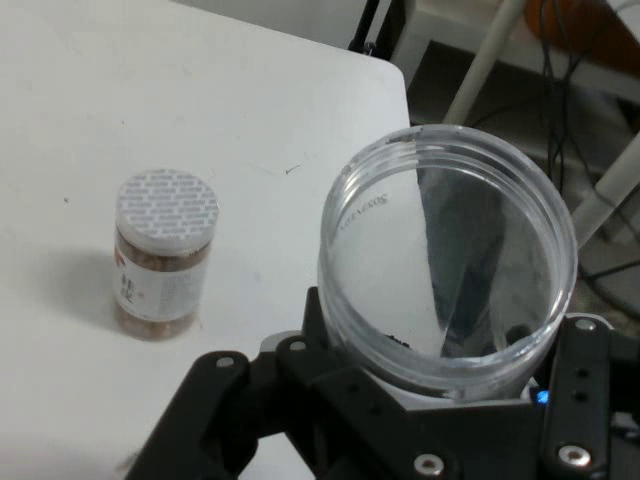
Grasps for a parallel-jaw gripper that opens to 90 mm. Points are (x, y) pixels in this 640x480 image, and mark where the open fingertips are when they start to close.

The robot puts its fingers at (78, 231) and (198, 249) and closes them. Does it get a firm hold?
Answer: No

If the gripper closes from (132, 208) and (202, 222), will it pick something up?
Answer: No

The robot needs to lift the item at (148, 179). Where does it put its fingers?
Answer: [[98, 225], [228, 242]]

